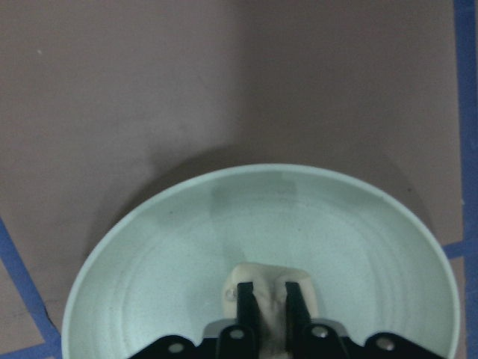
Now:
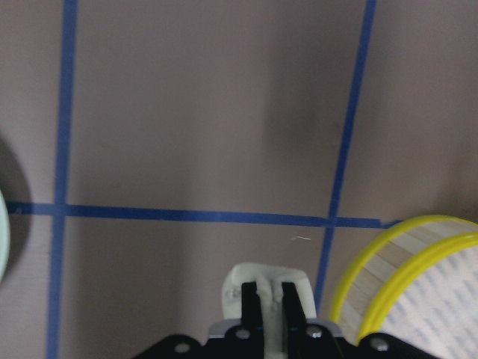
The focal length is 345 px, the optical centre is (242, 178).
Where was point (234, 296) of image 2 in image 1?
moved
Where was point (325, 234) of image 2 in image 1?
out of view
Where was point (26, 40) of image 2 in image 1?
[407, 12]
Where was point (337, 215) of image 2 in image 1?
out of view
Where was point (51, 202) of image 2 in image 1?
[461, 238]
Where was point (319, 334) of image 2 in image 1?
on the gripper
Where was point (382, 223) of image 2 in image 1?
out of view
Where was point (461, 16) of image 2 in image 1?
out of view
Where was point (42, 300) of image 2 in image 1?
out of view
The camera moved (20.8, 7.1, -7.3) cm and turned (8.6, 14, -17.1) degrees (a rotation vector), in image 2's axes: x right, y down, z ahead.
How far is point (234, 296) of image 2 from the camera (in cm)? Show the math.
Match in image 1: it moved, so can't triangulate
Depth by eye ≈ 15.8 cm
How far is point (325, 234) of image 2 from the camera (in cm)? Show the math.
Match in image 1: out of view, so can't triangulate
Depth by eye ≈ 33.8 cm
